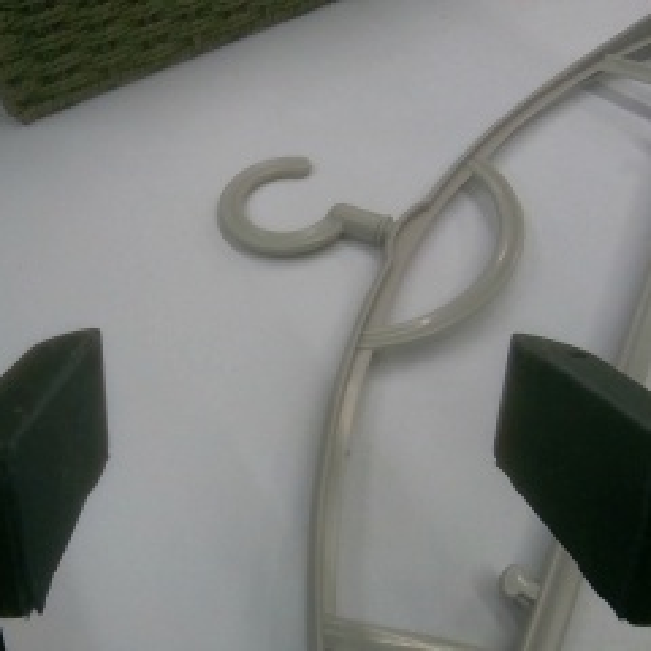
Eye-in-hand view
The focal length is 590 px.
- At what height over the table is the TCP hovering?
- approx. 10.0 cm
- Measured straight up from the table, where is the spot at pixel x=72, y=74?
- approx. 1.8 cm
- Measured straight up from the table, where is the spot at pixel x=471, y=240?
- approx. 0.0 cm
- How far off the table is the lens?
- approx. 19.8 cm
